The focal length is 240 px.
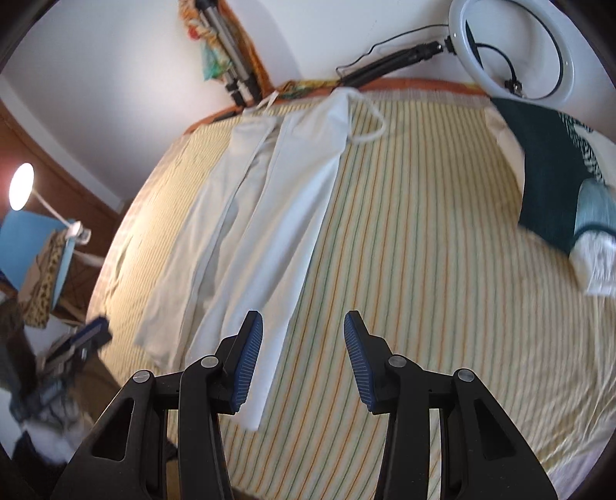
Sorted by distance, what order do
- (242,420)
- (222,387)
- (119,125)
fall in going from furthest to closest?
(119,125)
(242,420)
(222,387)

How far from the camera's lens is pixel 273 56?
1.172 ft

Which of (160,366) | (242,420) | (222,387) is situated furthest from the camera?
(160,366)

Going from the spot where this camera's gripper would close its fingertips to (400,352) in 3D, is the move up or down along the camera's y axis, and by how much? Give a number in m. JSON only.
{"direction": "down", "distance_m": 0.038}

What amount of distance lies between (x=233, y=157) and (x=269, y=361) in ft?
0.948

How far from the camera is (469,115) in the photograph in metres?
0.224

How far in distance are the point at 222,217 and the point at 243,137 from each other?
6.13 inches

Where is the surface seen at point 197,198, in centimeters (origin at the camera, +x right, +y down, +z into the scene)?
(-15.3, -7.9, 31.3)

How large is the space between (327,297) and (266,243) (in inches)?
3.30

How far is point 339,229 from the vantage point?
0.217m

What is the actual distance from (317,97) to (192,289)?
1.231 feet

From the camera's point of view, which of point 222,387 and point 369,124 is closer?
point 222,387

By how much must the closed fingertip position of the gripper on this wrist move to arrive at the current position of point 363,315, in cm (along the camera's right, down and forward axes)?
(4.6, 1.3, 4.6)

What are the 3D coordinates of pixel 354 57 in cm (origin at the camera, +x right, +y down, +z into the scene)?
(9.6, -36.8, 32.1)

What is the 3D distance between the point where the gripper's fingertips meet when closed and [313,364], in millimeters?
67

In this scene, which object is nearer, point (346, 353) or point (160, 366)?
point (346, 353)

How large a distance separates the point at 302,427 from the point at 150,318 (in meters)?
0.218

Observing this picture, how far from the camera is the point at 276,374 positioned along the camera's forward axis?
0.177m

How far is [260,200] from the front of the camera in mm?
262

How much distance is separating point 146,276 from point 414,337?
35.4cm

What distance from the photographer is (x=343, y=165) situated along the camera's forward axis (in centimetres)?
25.2

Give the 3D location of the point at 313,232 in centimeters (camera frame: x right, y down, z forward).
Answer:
(1.0, -1.9, 22.0)

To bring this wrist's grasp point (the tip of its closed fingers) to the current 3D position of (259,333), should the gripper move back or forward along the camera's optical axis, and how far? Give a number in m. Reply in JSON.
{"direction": "back", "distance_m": 0.027}

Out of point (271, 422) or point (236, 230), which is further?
point (236, 230)

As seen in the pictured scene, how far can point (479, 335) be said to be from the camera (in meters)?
0.133

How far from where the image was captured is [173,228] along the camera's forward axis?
321 mm

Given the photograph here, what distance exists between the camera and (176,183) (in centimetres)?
38.9
